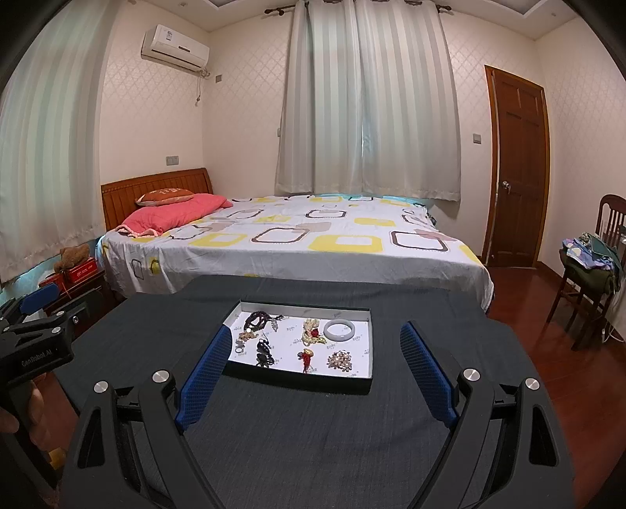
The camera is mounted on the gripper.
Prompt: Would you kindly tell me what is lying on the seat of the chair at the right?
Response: A pile of crumpled fabric, which looks like clothing, is lying on the chair's seat.

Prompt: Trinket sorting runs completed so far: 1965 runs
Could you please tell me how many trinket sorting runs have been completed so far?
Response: So far, 1965 runs have been completed.

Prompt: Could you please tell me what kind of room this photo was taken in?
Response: It looks like a bedroom, with a large bed and curtains.

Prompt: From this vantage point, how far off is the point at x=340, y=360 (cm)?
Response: 42.2

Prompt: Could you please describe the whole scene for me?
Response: In the foreground, two gripper fingers with blue pads face a dark grey cloth-covered surface, where an open box holds a pale bangle and several small trinkets. Behind it is a bed with a white, yellow and brown patterned cover and pillows at its wooden headboard. Pale curtains, a wall-mounted air conditioner, a brown wooden door and a chair are also in view.

